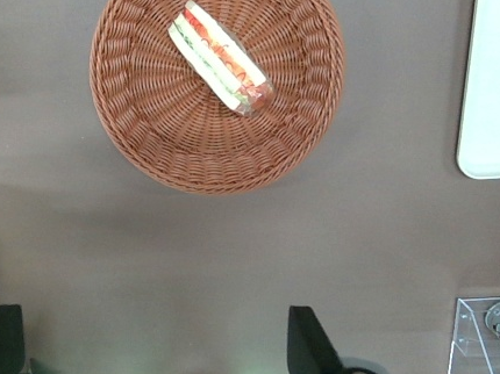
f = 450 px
To point right at the tightly woven basket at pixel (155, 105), the image-frame shift for the gripper is up.
Depth-wise, along the approach, the tightly woven basket lies in front of the fingers by 42.9 cm.
